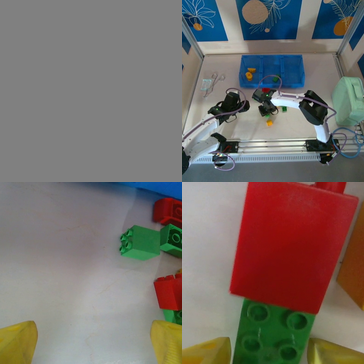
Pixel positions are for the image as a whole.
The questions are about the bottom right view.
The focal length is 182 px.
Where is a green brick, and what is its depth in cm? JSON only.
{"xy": [268, 325], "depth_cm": 7.4}
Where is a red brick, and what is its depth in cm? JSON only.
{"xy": [291, 244], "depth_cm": 5.5}
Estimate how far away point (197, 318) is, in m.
0.103
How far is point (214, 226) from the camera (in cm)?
8.6
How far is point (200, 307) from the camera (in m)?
0.101
